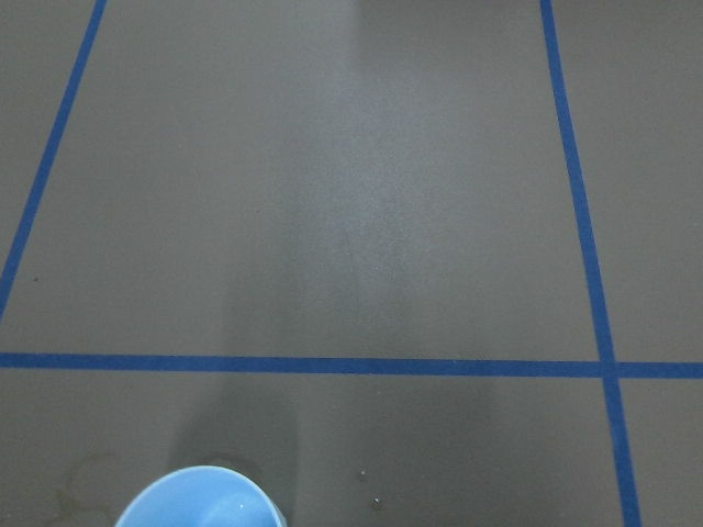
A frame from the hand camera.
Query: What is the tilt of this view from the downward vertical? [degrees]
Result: 21°
